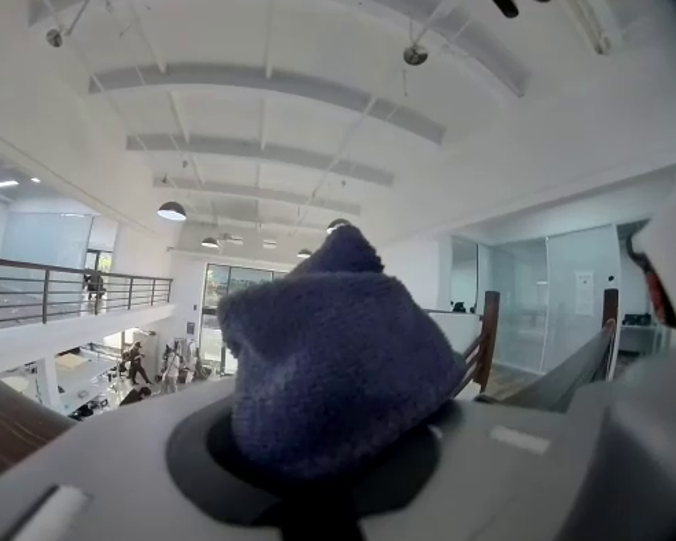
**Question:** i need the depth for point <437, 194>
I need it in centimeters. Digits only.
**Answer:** 251.9

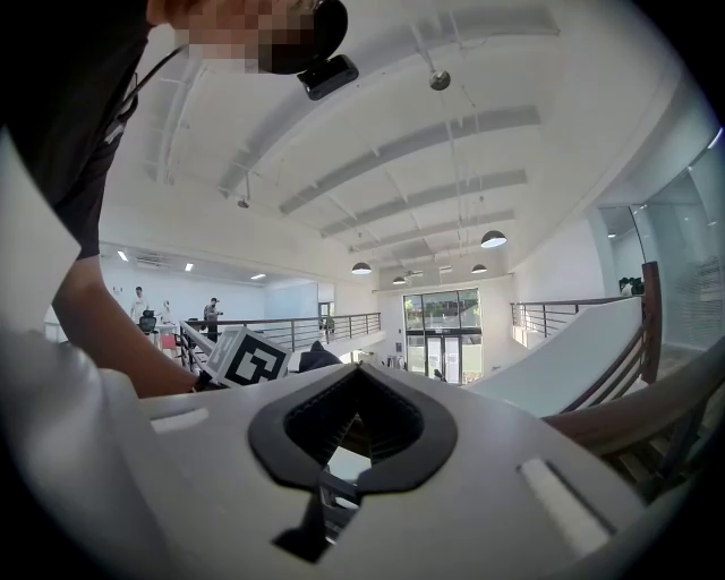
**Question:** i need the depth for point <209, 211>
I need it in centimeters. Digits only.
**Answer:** 201.4

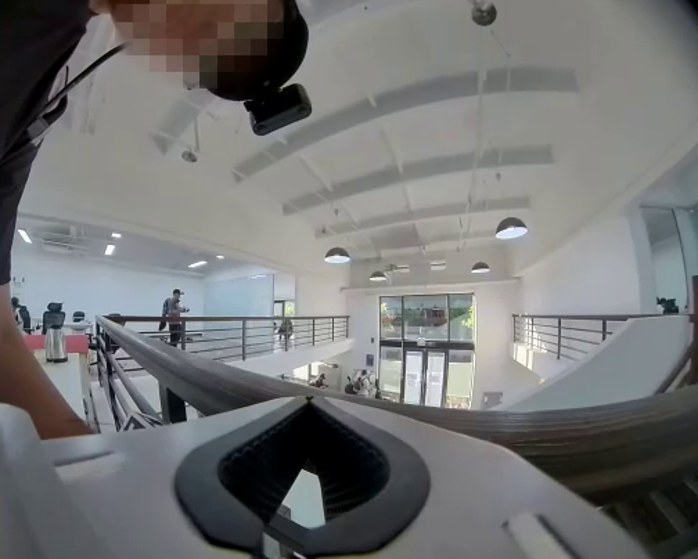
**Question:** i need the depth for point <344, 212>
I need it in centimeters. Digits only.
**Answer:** 394.4

